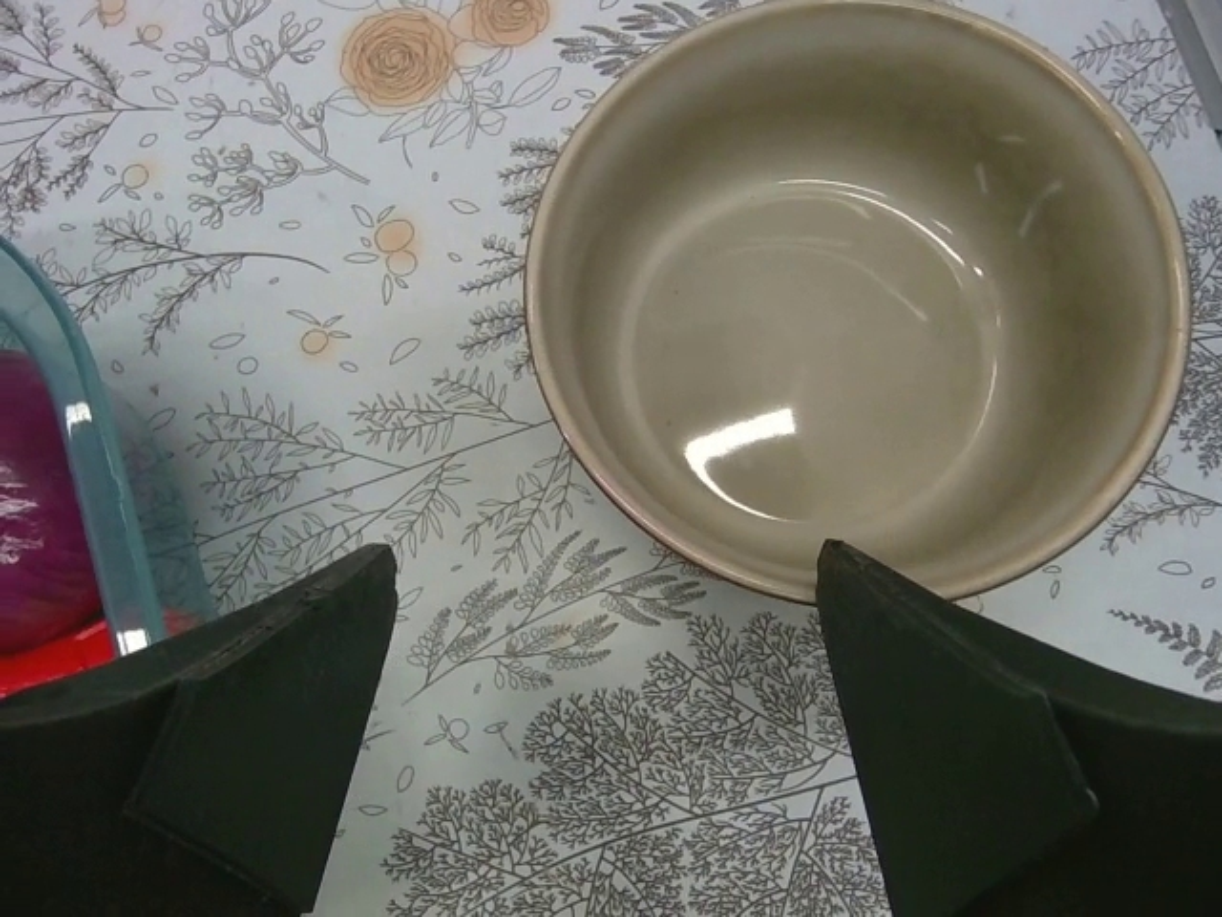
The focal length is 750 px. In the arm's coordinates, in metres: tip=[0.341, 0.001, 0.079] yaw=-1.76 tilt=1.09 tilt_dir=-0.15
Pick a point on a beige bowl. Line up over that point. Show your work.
Beige bowl: pixel (860, 287)
Where the gripper would land: (623, 583)
Gap right in the picture ≈ 0.067 m
Gap up in the picture ≈ 0.081 m
Picture right, in the arm's axes = (cos(yaw), sin(yaw)) = (cos(-1.76), sin(-1.76)) = (-0.188, -0.982)
Picture up, in the arm's axes = (-sin(yaw), cos(yaw)) = (0.982, -0.188)
Move = gap right × picture right + gap up × picture up = 0.067 × (-0.188, -0.982) + 0.081 × (0.982, -0.188) = (0.067, -0.081) m
Target = tip + move = (0.341, 0.001) + (0.067, -0.081) = (0.408, -0.080) m
Length of the move = √(0.067² + (-0.081)²) = 0.105 m
Already lined up (within 0.02 m)? 0.105 ≥ 0.02, so no
